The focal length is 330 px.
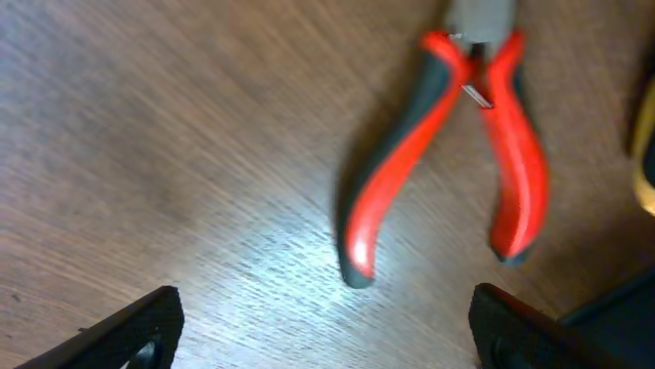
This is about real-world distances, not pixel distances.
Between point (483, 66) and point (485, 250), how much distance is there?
0.078 metres

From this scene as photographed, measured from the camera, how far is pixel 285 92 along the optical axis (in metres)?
0.089

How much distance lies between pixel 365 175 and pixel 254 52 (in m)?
0.044

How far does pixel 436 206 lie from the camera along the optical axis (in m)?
0.116

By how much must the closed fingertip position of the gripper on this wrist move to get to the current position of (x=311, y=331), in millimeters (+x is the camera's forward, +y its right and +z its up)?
(47, -6, -29)

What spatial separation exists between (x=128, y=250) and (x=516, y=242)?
0.426 ft

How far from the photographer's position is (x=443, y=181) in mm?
111

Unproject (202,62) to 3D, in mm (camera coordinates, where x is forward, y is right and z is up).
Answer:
(82, -31, 31)

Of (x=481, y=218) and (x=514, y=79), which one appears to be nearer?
(x=514, y=79)

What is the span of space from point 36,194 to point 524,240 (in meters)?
0.152

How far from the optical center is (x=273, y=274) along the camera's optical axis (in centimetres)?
12.2

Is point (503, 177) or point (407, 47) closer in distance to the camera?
point (407, 47)

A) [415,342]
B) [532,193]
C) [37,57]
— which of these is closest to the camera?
[37,57]

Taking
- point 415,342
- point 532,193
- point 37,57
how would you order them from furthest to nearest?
point 415,342, point 532,193, point 37,57

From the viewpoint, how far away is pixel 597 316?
0.514ft

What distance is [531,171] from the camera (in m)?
0.098

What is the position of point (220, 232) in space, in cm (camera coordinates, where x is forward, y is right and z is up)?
(10.9, -3.5, -1.5)

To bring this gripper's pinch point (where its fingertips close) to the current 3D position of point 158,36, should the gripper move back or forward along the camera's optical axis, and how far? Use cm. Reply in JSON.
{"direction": "back", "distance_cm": 1.7}

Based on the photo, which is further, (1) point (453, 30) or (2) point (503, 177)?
(2) point (503, 177)

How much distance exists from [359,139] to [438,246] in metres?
0.056

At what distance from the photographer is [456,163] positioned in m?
0.108

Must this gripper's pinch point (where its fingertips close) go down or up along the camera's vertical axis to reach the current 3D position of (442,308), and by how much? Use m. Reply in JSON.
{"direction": "down", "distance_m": 0.020}

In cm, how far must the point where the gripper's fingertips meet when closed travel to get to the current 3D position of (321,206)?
3.0

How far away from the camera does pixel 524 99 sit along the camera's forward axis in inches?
3.91

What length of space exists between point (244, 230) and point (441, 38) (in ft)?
0.263

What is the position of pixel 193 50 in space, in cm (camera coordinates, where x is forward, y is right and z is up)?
(8.0, -3.3, 3.3)

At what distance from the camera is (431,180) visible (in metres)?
0.110
